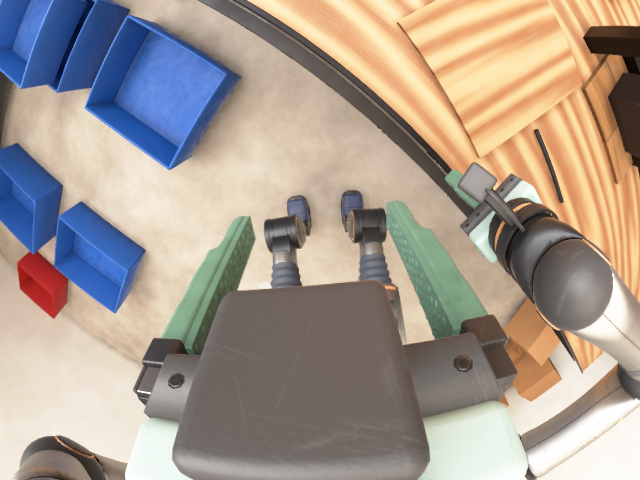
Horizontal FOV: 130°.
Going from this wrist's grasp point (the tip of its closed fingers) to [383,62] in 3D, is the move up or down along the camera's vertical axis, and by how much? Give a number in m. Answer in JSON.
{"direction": "up", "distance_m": 0.239}

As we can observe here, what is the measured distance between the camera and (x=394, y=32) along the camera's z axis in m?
0.314

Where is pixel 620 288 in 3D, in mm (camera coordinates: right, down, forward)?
(226, 37, 123)

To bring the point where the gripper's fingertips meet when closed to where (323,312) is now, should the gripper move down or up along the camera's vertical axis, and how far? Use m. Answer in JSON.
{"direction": "down", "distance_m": 0.023}

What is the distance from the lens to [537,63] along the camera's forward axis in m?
0.305

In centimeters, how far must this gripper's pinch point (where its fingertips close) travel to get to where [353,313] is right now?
12.7

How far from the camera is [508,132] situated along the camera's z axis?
14.57 inches

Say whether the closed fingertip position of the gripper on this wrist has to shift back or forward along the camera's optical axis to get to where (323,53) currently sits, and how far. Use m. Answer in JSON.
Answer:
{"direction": "forward", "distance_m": 0.156}

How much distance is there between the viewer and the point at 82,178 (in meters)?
1.201

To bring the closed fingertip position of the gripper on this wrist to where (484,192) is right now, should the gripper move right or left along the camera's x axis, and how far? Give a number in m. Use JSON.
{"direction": "right", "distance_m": 0.120}

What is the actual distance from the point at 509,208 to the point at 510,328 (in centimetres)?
203.1

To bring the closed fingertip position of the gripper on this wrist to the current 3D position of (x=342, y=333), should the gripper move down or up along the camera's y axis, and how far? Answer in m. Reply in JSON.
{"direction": "down", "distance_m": 0.025}

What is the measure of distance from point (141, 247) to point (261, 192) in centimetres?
82.4

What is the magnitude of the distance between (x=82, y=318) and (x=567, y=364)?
179.96 inches

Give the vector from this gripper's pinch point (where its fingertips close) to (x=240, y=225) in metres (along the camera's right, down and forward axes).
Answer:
(-0.044, 0.003, -0.014)

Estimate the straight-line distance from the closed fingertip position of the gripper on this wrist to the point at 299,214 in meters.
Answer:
1.113

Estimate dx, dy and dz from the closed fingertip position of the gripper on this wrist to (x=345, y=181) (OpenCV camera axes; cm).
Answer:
(11.7, -25.6, 110.2)

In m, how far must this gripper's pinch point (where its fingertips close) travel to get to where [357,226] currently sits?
0.684

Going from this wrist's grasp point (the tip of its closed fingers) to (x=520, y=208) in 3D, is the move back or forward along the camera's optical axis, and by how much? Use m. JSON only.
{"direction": "forward", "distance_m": 0.024}

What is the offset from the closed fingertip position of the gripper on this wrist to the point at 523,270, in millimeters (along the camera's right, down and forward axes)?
(159, 35, 11)
